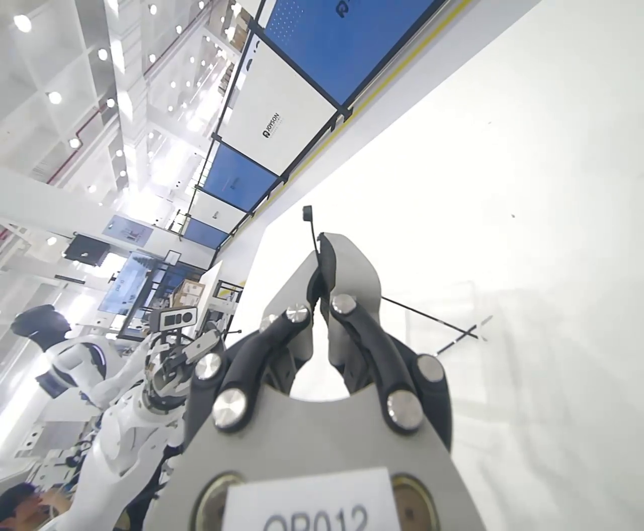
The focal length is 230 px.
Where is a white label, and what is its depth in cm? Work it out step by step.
Pixel: (356, 500)
Edges: (226, 499), (393, 499)
Span in pixels = 393 − 226 = 167 px
Actual span ≈ 3.2 cm
Depth = focal length × actual span ÷ span in pixels = 230 × 3.2 ÷ 167 = 4.4 cm
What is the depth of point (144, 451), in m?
0.36
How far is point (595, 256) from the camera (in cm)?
15.9
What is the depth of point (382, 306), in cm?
30.1
